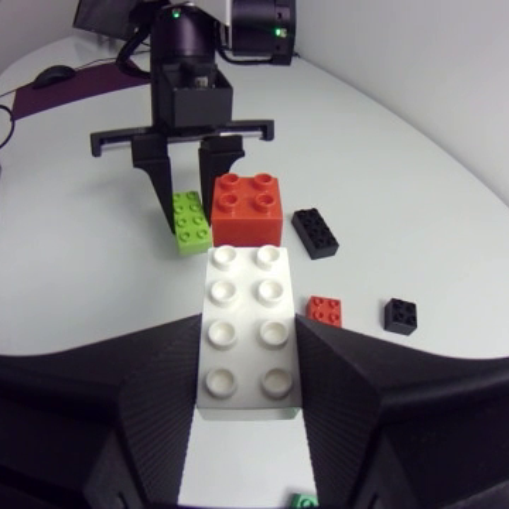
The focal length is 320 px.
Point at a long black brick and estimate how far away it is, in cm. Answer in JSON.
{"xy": [316, 229], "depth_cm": 36.7}
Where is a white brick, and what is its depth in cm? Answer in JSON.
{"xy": [249, 332], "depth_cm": 10.6}
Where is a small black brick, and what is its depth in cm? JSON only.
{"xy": [400, 314], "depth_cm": 30.2}
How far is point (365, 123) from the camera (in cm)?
64.8
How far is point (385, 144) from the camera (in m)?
0.592
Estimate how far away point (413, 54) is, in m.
0.611
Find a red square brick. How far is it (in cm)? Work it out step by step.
Pixel: (248, 211)
Endpoints: (212, 209), (282, 209)
Apparent span = 282 − 212 = 70 px
Real span ≈ 3.3 cm
Distance = focal length × real span / apparent span = 320 × 3.3 / 70 = 15.1 cm
